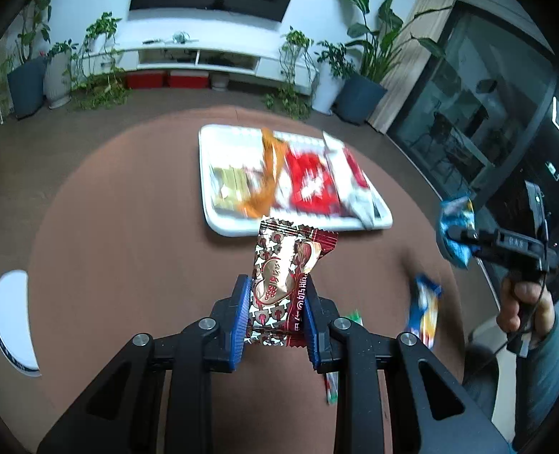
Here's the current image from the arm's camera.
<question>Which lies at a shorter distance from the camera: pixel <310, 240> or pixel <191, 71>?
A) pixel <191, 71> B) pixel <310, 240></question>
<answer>B</answer>
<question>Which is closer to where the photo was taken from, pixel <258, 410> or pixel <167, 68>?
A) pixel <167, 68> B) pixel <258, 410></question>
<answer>B</answer>
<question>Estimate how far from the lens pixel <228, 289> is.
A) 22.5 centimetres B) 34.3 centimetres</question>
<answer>A</answer>
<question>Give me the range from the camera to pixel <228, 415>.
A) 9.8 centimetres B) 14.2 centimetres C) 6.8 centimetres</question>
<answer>B</answer>
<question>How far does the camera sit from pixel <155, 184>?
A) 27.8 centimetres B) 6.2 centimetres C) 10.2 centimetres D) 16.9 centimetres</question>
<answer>A</answer>
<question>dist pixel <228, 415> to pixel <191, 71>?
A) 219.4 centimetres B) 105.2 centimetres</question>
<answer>A</answer>
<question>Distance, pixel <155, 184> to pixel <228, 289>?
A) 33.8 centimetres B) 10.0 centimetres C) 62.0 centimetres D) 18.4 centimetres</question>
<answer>D</answer>
